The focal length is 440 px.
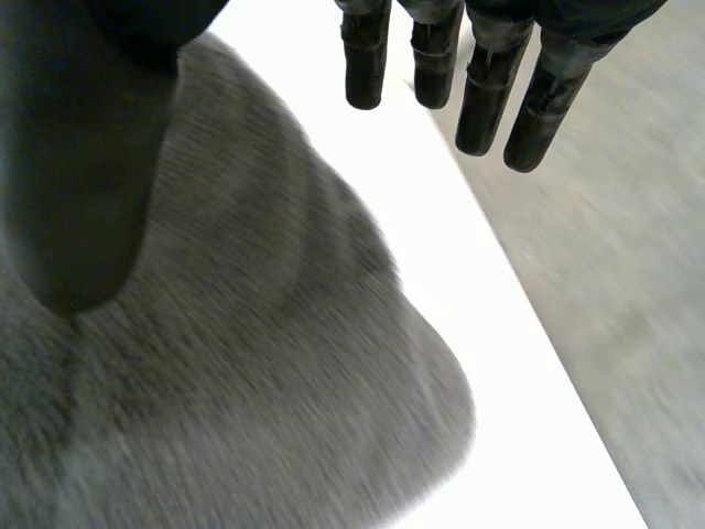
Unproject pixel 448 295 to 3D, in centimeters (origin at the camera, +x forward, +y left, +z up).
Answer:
(44.2, -10.2, -3.6)

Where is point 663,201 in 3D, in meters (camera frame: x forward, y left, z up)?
(0.571, -0.418, 0.079)

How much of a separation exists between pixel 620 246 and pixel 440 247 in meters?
0.288

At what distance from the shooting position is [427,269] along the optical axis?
44.1 centimetres

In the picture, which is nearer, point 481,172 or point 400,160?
point 400,160

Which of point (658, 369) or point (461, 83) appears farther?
point (461, 83)

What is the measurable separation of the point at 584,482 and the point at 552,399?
0.088 meters

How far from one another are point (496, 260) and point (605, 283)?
14.8 cm

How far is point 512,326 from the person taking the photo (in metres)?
0.532

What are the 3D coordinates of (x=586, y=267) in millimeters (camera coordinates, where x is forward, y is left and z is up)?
(618, -341, -9)

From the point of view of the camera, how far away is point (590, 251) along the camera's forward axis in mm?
619

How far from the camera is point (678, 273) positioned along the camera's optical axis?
1.784 feet

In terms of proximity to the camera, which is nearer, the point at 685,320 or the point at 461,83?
the point at 685,320

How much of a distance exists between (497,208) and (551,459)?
429mm

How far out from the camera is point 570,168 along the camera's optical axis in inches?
26.10

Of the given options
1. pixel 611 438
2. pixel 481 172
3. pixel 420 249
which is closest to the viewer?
pixel 420 249

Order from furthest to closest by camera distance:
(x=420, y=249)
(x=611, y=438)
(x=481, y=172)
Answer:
(x=481, y=172) → (x=611, y=438) → (x=420, y=249)

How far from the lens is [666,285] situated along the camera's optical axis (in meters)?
0.549

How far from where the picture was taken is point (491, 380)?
16.04 inches

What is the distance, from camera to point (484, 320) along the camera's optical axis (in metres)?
0.475

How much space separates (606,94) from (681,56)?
0.094m

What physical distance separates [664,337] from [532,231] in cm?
22.8

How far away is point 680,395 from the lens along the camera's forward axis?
1.702 ft
